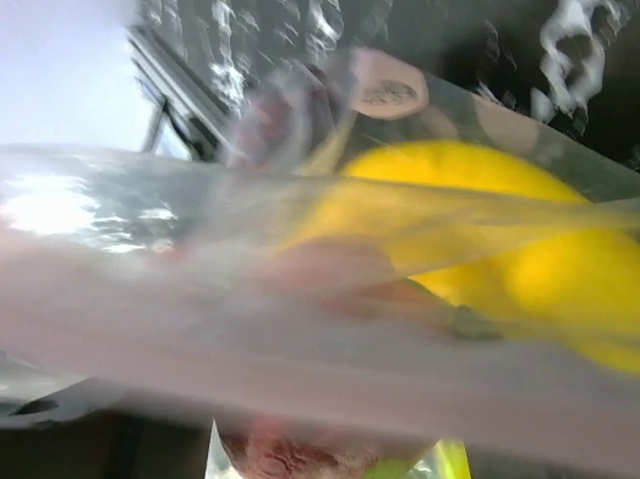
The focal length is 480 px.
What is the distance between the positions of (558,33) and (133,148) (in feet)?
2.39

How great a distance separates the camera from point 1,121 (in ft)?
2.15

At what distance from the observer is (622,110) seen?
0.525 ft

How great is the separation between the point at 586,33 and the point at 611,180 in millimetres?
52

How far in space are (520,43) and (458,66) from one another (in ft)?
0.11

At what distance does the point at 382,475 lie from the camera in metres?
0.12

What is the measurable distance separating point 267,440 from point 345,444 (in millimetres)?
19

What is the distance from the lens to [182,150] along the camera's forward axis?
0.60 meters

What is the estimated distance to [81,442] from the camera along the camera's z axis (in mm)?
64

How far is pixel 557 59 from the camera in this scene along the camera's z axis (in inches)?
6.84

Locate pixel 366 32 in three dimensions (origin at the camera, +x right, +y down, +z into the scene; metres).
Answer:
(0.025, -0.112, 0.259)

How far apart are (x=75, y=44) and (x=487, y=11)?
24.33 inches

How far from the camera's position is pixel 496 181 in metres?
0.15

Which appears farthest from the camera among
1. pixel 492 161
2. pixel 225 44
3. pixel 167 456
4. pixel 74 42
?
pixel 74 42

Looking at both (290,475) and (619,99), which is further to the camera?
(619,99)

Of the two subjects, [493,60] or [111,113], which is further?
[111,113]

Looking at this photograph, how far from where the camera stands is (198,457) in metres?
0.11

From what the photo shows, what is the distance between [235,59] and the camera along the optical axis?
41.2 cm

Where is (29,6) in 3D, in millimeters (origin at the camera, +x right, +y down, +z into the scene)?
(-345, -278, 592)

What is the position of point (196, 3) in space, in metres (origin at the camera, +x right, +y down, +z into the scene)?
(-0.111, -0.214, 0.442)

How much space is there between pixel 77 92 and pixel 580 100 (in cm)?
68.8

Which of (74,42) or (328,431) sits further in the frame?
(74,42)

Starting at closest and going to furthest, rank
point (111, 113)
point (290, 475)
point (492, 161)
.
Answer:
1. point (290, 475)
2. point (492, 161)
3. point (111, 113)
